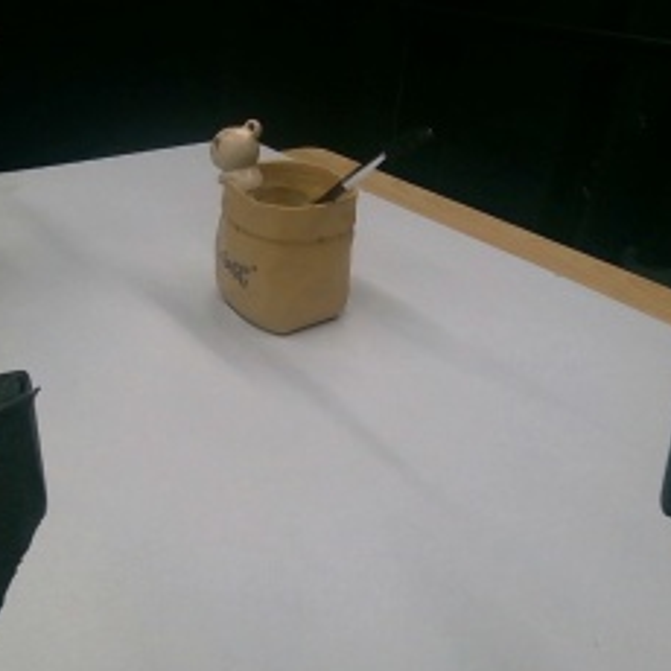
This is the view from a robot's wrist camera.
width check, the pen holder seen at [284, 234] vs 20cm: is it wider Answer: no
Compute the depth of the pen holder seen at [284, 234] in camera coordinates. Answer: 32.7cm
